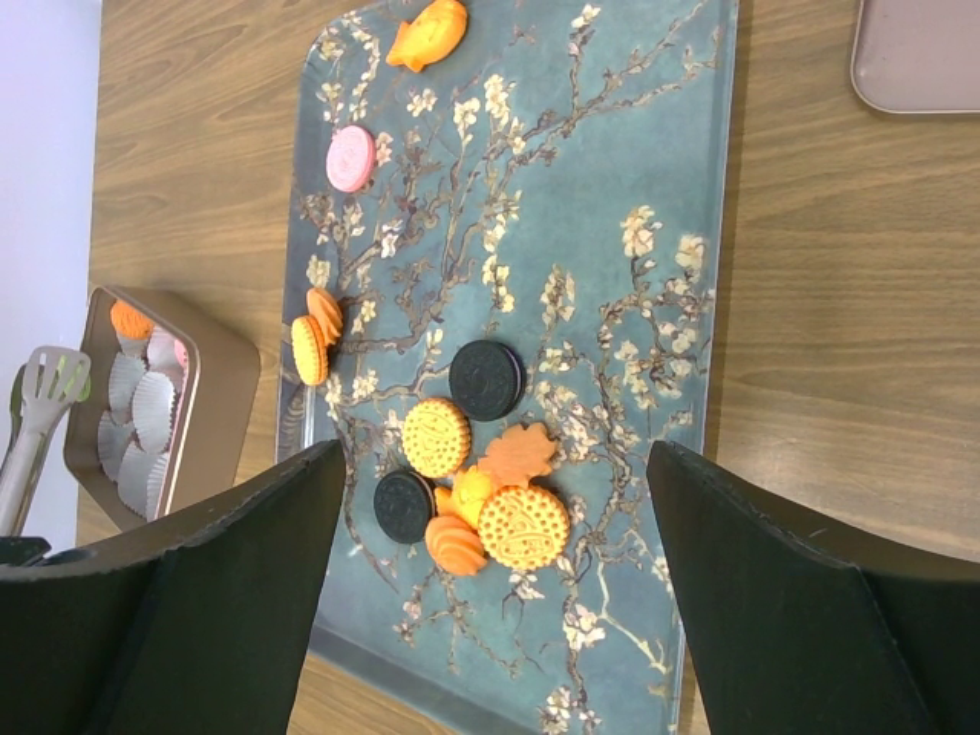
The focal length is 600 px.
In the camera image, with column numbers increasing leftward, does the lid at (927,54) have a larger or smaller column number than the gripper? Smaller
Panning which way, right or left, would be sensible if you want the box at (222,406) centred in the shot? Left
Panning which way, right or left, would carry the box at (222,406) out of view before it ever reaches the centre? Right
